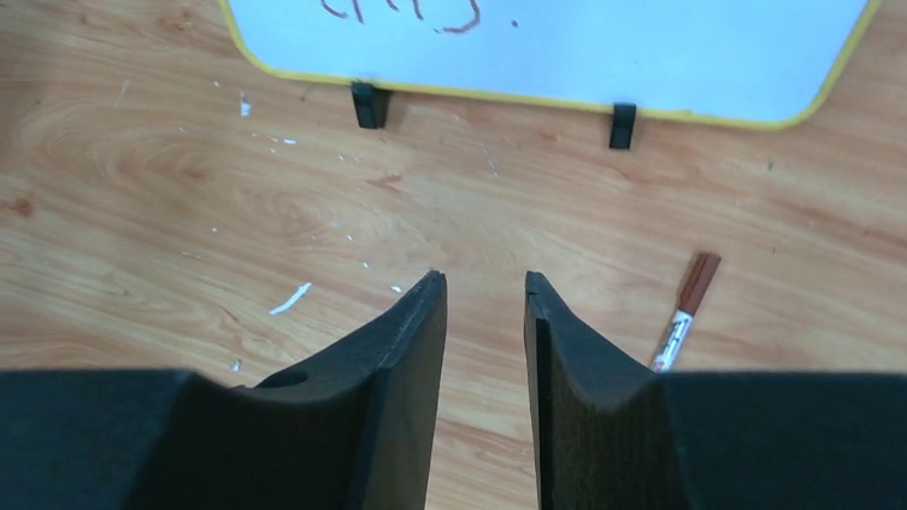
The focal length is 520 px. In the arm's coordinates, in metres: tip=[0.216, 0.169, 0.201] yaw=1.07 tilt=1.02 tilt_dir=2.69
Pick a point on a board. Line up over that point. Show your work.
Board: pixel (700, 24)
Where the gripper would land: (518, 291)
Error right in the image ≈ 0.098 m
Error up in the image ≈ 0.136 m
Image right, in the arm's axes = (cos(yaw), sin(yaw)) = (cos(1.07), sin(1.07)) = (0.480, 0.877)
Image up, in the arm's axes = (-sin(yaw), cos(yaw)) = (-0.877, 0.480)
Move = error right × image right + error up × image up = 0.098 × (0.480, 0.877) + 0.136 × (-0.877, 0.480) = (-0.072, 0.151) m
Target = tip + move = (0.216, 0.169) + (-0.072, 0.151) = (0.144, 0.320) m
Distance to move = √((-0.072)² + 0.151²) = 0.167 m
Lined up before the move (within 0.02 m)? 0.167 ≥ 0.02, so no
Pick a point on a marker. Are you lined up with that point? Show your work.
Marker: pixel (707, 259)
Where the gripper would land: (518, 291)
Error right in the image ≈ 0.117 m
Error up in the image ≈ 0.020 m
Image right, in the arm's axes = (cos(yaw), sin(yaw)) = (cos(1.07), sin(1.07)) = (0.480, 0.877)
Image up, in the arm's axes = (-sin(yaw), cos(yaw)) = (-0.877, 0.480)
Move = error right × image right + error up × image up = 0.117 × (0.480, 0.877) + 0.020 × (-0.877, 0.480) = (0.039, 0.112) m
Target = tip + move = (0.216, 0.169) + (0.039, 0.112) = (0.255, 0.281) m
Distance to move = √(0.039² + 0.112²) = 0.119 m
Lined up (within 0.02 m)? 0.119 ≥ 0.02, so no
